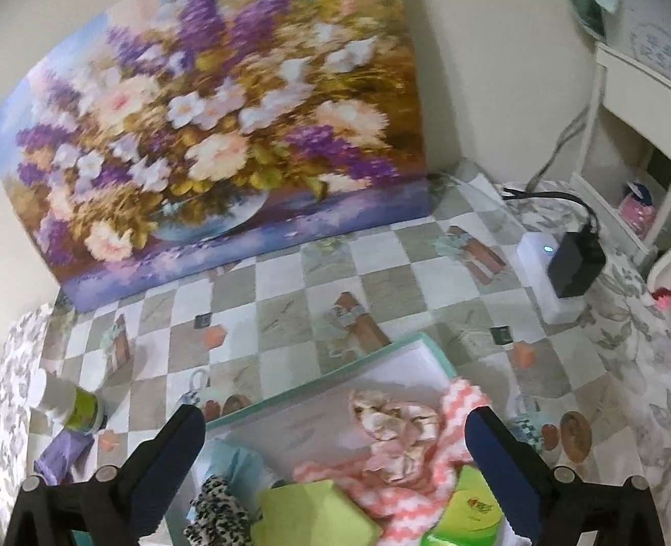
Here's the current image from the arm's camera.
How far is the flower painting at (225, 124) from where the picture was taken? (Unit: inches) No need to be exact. 12 inches
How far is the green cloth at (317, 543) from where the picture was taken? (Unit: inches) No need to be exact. 7 inches
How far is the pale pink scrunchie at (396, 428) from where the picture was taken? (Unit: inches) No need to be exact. 9 inches
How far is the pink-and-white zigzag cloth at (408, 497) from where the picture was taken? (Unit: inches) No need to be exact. 7 inches
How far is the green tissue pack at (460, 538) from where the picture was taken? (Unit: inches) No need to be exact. 6 inches
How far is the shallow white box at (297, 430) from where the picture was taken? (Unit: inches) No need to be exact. 10 inches
